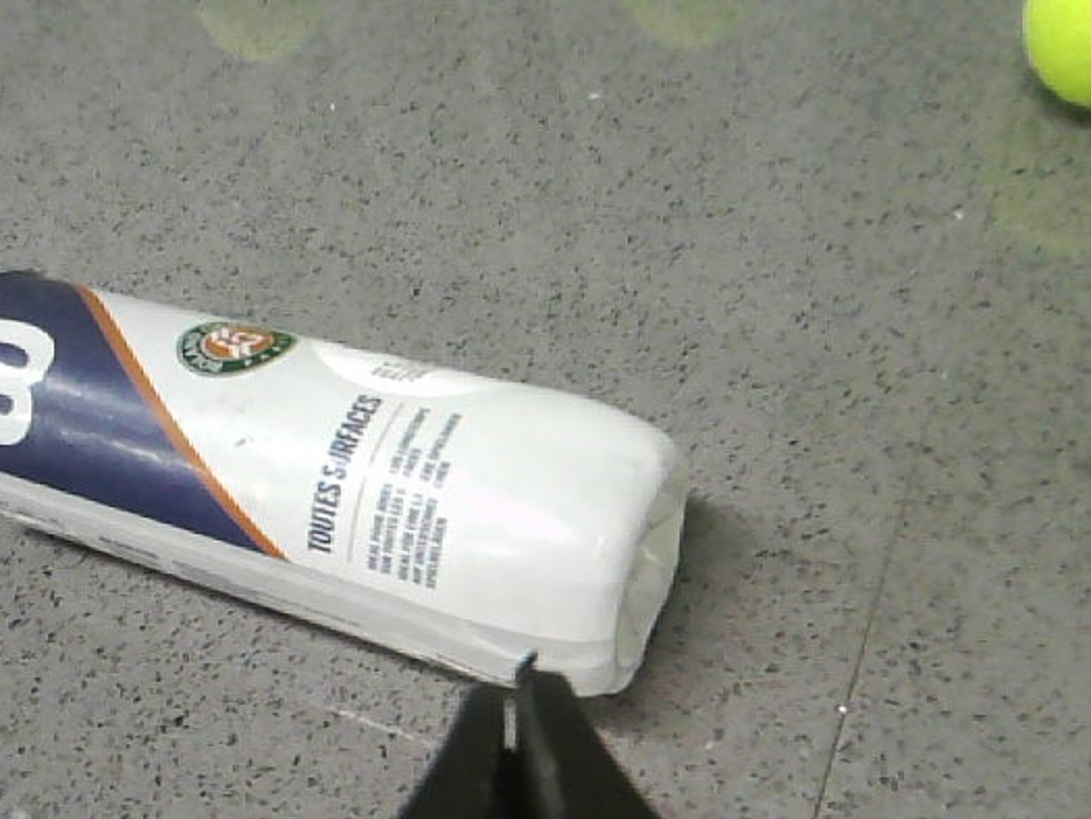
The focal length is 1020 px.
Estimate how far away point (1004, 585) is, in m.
0.27
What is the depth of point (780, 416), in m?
0.31
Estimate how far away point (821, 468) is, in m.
0.30
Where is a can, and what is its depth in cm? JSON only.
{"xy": [460, 520], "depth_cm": 22.3}
